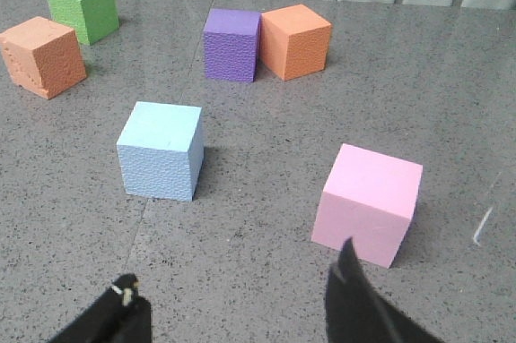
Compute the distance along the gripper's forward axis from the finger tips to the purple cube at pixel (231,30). 42.6 centimetres
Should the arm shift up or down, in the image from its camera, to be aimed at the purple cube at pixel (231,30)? Up
